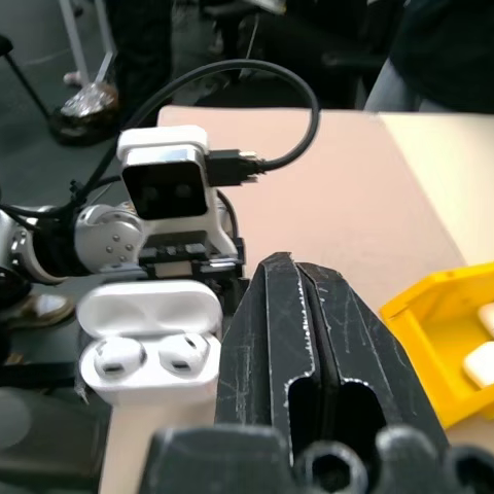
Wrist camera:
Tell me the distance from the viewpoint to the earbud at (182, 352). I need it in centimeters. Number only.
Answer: 15.2
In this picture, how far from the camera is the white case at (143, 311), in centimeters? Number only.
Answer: 17.1
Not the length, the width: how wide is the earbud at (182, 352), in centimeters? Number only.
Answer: 1.9
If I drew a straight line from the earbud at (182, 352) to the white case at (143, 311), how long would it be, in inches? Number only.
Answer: 1.2
